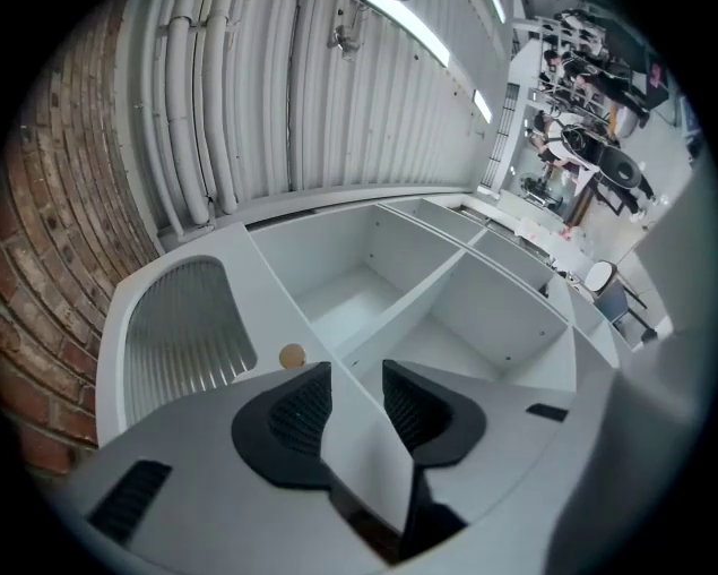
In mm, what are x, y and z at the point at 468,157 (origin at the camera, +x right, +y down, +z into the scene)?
(2384, -2805, 2768)

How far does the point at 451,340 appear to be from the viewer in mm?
455

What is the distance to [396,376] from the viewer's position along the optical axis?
9.4 cm

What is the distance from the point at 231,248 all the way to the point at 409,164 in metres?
2.426

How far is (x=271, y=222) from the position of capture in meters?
1.067

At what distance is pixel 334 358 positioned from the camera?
0.482ft

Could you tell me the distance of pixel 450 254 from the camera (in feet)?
1.302

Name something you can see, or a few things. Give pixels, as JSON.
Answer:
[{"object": "knob", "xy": [291, 355]}]

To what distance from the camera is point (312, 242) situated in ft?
1.453

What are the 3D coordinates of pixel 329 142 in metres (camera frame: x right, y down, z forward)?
(-0.239, -1.183, 1.120)

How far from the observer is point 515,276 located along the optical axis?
1.029ft

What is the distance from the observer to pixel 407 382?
8.3cm

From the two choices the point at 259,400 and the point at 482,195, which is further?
the point at 482,195

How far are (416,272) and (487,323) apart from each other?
24.8 centimetres

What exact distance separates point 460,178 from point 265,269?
14.629ft

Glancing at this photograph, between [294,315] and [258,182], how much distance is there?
130.2 centimetres

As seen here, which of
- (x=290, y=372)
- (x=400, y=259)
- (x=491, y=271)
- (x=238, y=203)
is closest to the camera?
(x=290, y=372)

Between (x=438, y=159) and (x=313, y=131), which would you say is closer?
(x=313, y=131)
